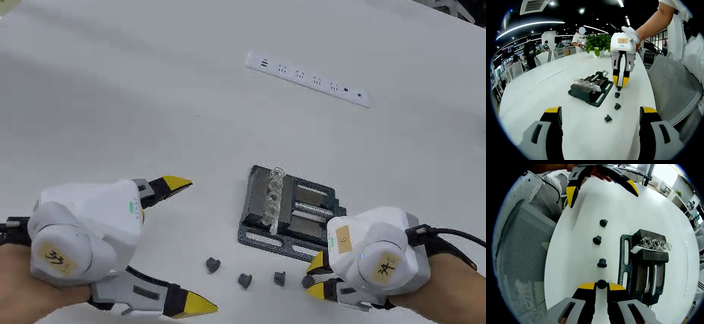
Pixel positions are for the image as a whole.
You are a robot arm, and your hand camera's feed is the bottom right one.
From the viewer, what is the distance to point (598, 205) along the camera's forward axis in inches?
7.69

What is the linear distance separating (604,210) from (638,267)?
175mm

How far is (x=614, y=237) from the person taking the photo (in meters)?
0.16

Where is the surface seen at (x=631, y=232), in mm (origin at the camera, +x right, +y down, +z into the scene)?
(81, -41, 165)

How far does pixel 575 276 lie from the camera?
0.14 metres

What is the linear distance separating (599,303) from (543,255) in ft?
0.66

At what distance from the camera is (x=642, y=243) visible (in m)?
0.11

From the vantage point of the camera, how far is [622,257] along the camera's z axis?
0.14m

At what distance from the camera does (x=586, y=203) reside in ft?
0.65

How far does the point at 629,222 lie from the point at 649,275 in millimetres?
141

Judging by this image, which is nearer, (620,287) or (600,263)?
(620,287)

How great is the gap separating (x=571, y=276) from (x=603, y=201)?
0.796ft

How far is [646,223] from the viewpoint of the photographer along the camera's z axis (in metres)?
0.17

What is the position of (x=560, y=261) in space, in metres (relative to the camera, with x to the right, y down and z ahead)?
(-0.091, 0.031, 0.147)

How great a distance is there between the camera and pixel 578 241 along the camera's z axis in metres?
0.16

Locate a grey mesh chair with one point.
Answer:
(520, 264)

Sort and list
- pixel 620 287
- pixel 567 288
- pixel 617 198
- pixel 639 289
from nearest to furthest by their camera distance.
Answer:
pixel 620 287 → pixel 639 289 → pixel 567 288 → pixel 617 198

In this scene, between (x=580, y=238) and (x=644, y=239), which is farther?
(x=580, y=238)
